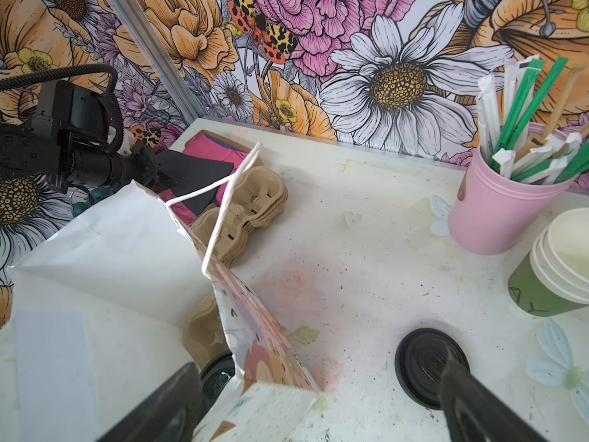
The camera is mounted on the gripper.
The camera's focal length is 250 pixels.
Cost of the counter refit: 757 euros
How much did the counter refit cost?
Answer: 757 euros
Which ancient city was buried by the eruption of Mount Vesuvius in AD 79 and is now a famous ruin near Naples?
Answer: Pompeii
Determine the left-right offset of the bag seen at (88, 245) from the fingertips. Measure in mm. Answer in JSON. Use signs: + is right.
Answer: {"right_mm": -212}
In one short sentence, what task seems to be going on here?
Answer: A robot or hand-held gripper seems to be packing drinks into a paper bag.
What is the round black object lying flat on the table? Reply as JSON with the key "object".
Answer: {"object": "cup lid"}
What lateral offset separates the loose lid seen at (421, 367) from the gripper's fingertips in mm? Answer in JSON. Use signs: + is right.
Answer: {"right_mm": 130}
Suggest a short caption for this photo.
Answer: Takeaway counter with floral wallpaper
